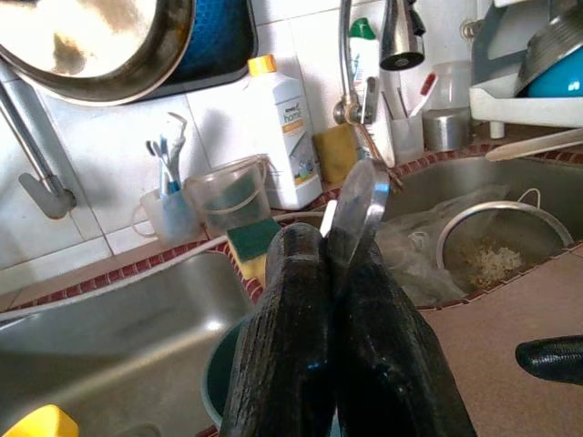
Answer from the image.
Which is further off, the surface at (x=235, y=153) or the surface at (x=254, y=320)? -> My answer is the surface at (x=235, y=153).
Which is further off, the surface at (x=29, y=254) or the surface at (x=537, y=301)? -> My answer is the surface at (x=29, y=254).
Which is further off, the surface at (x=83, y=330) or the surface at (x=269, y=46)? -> My answer is the surface at (x=269, y=46).
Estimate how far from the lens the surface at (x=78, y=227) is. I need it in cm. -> It's 54.7 cm away.
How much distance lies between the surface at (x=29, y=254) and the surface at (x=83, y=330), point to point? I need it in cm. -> Around 14.3 cm, point to point.
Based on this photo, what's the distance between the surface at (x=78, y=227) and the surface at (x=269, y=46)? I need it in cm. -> Somewhere around 40.7 cm.
